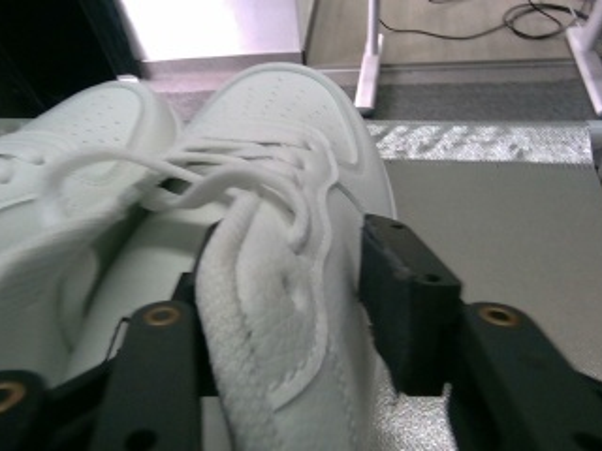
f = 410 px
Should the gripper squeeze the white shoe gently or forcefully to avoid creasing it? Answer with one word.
Gently
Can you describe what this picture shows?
A black gripper is positioned around a white lace-up shoe, with another white shoe beside it and a grey surface, metal legs and a dark cable in view.
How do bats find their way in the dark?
Many bats use echolocation, making sounds and listening for the echoes.
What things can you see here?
White shoes, laces, black gripper jaws, grey surface, silver strip, pale legs, dark cable
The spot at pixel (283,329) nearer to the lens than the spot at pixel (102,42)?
Yep.
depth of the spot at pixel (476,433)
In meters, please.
Around 0.069 m.
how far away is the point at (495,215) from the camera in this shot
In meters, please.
Around 0.186 m.
